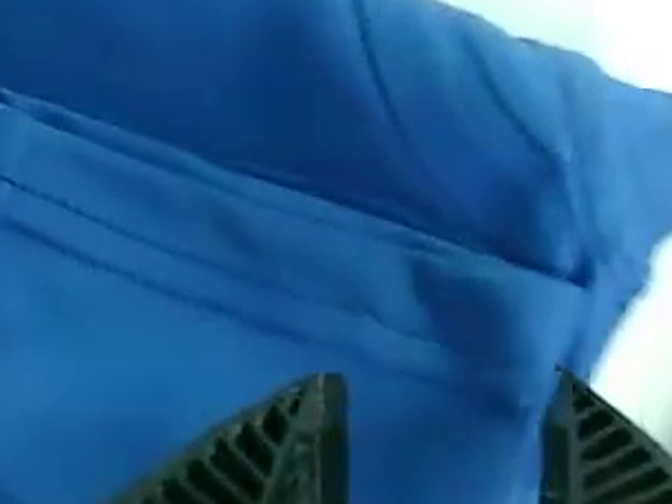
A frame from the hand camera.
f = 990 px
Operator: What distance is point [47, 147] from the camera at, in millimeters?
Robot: ~163 millimeters
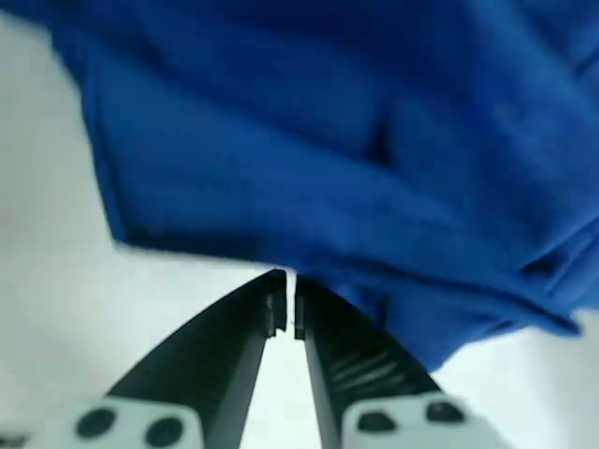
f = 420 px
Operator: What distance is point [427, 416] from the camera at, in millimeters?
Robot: ~75 millimeters
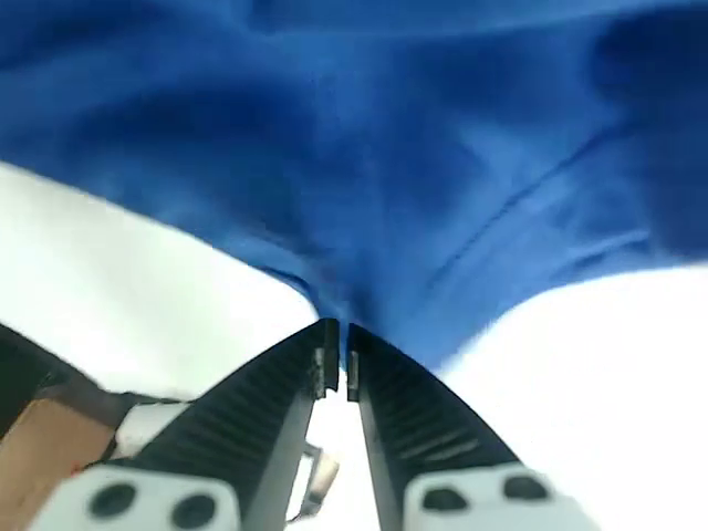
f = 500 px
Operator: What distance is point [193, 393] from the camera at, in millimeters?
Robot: ~235 millimeters
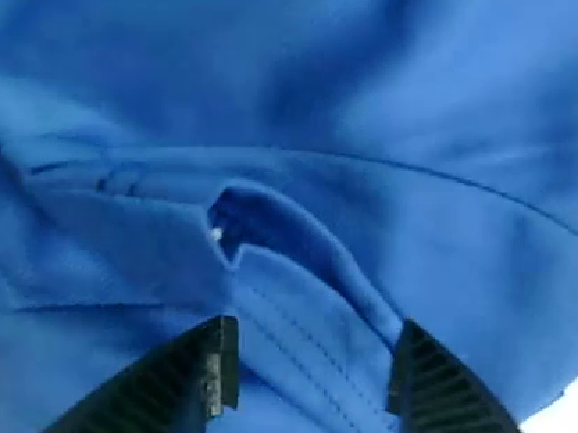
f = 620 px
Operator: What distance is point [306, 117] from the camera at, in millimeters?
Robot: ~125 millimeters
